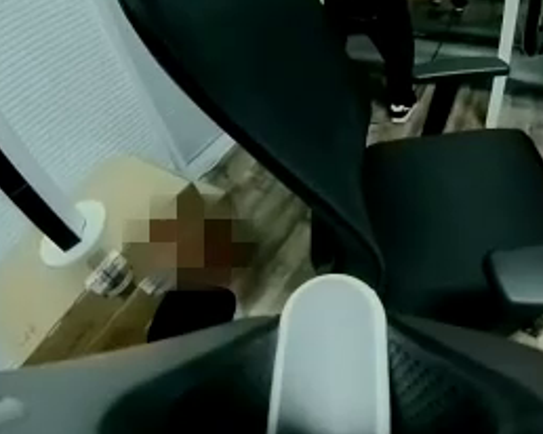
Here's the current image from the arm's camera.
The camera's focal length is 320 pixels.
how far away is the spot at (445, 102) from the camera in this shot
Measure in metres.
0.700
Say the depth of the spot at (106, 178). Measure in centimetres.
114.8
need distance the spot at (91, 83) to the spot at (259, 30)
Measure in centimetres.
102.9
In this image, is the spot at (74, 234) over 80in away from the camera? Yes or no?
no
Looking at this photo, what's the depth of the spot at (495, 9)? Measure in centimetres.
203.7
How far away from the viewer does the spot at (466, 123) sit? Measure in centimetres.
137.0
